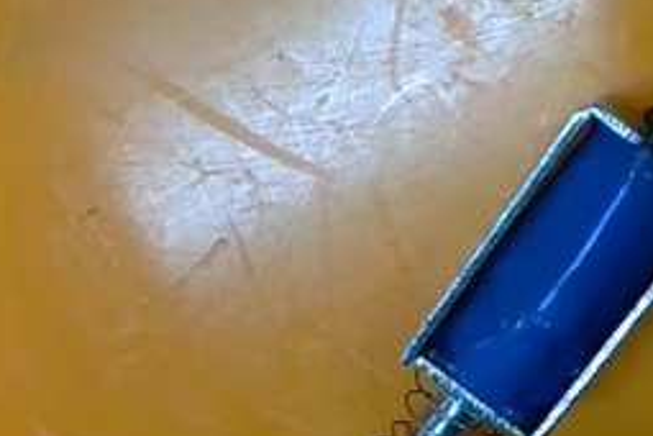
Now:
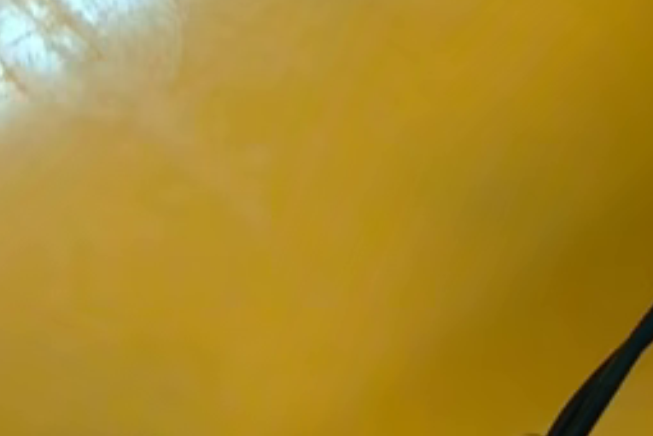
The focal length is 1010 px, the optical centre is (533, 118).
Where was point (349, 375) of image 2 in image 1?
out of view
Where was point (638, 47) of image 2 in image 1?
out of view
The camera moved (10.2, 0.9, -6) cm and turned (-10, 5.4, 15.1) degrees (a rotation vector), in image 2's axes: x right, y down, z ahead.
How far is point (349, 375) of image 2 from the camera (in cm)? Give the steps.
Same point in image 1: out of view, so can't triangulate
Depth ≈ 18.2 cm
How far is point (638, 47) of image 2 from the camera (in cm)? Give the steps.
Same point in image 1: out of view, so can't triangulate
Depth ≈ 16.2 cm
